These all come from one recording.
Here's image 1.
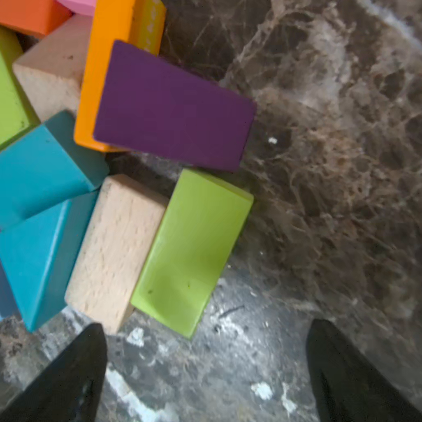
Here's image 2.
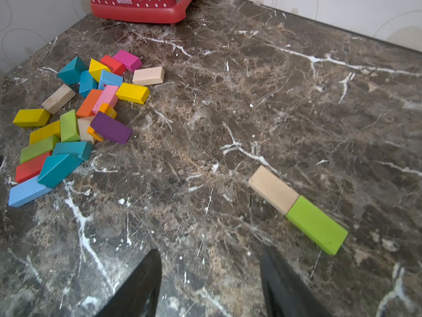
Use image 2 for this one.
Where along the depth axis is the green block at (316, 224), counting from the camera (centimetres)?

Approx. 21.3 cm

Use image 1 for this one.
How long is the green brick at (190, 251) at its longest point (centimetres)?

Approx. 6.2 cm

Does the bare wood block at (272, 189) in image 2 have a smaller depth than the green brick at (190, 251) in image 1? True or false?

False

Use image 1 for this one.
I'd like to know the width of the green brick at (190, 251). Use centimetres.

Approx. 3.0 cm

